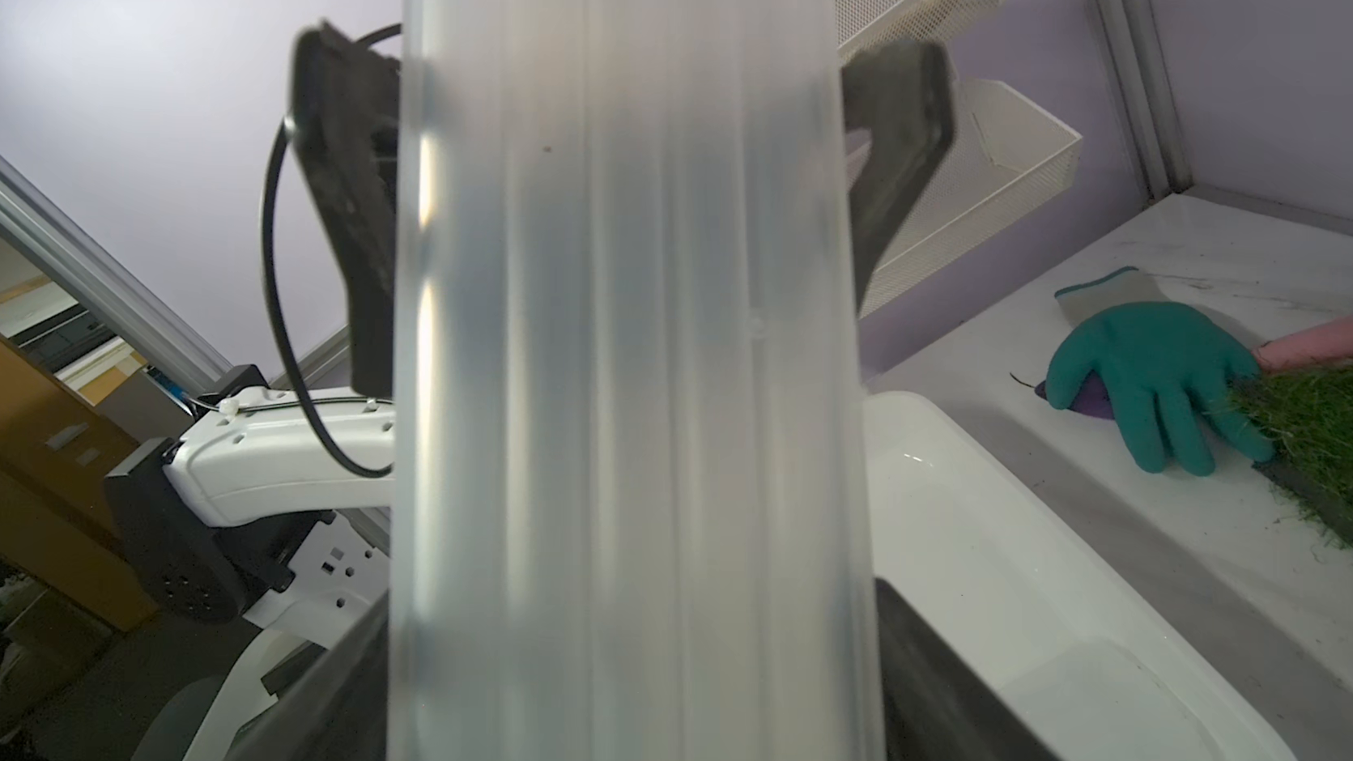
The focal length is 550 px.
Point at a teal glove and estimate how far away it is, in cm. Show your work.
Pixel: (1168, 361)
Opposite edges: (1130, 451), (1218, 327)
Size in pixels = √((1218 - 1130)² + (451 - 327)²) = 152 px
Real size ≈ 12.0 cm
Distance from the camera = focal length · real size / size in pixels = 550 · 12.0 / 152 = 43.4 cm
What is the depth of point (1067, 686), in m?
0.33
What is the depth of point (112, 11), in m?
0.53
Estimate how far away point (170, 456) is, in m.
0.30
